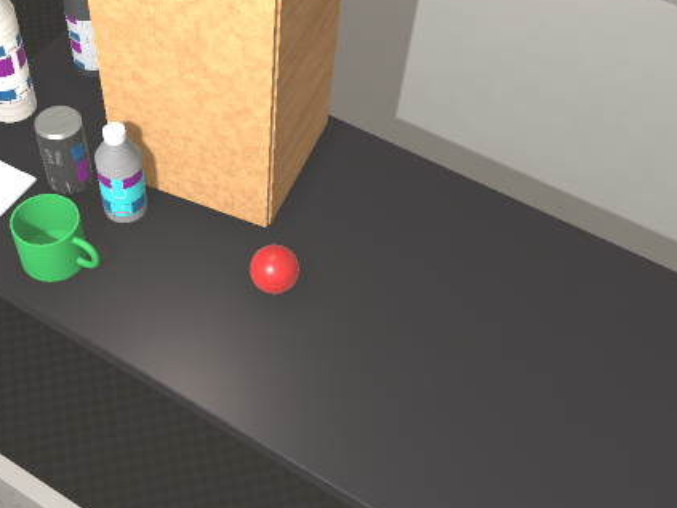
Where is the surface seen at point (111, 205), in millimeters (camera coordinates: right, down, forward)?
(-324, -68, 1245)

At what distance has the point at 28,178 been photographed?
1299 millimetres

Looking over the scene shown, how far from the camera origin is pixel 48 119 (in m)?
1.215

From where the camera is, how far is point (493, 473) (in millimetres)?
1095

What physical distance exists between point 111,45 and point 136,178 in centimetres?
19.1

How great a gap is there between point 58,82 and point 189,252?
0.418 m

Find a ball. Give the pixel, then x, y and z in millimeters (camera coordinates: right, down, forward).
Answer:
(274, 268), at (-85, 19, 1172)

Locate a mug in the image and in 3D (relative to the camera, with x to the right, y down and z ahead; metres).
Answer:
(50,226), at (-0.410, -0.039, 1.240)

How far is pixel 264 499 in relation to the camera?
1714mm

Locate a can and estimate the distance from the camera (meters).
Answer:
(63,148), 1.216 meters

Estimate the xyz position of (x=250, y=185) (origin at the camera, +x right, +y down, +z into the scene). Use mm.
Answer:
(-123, -96, 1228)

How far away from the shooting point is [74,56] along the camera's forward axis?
143.1 centimetres

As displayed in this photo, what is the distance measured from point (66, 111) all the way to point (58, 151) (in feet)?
0.193

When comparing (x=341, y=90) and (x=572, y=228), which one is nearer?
(x=572, y=228)

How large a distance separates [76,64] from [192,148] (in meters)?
0.370

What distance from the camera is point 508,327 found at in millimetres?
1224

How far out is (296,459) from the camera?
1.080m

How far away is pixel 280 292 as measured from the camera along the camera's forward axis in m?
1.199
